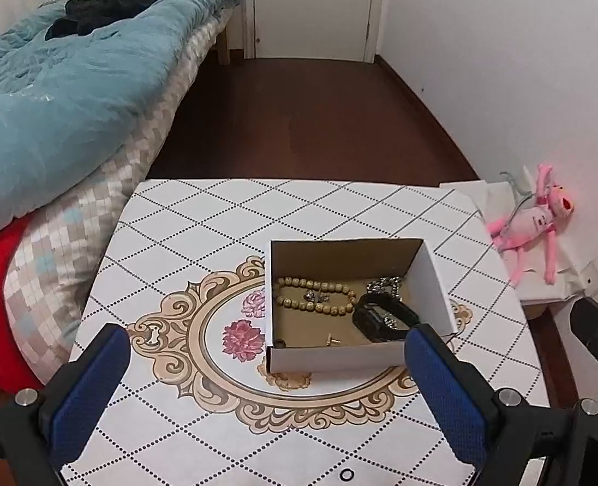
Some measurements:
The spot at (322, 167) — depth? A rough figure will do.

I'd say 1268 millimetres.

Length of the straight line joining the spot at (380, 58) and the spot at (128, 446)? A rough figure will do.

Around 2440 millimetres, point to point.

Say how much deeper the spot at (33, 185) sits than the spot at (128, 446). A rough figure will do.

Just about 88 millimetres.

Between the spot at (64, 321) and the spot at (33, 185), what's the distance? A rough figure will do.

Close to 186 millimetres.

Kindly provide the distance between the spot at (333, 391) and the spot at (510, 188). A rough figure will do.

The distance is about 909 millimetres.

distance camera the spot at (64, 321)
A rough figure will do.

About 337 millimetres.

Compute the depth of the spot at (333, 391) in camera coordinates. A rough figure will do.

The camera is 310 millimetres from the spot at (333, 391).

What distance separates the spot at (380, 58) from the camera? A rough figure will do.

The depth is 2039 millimetres.

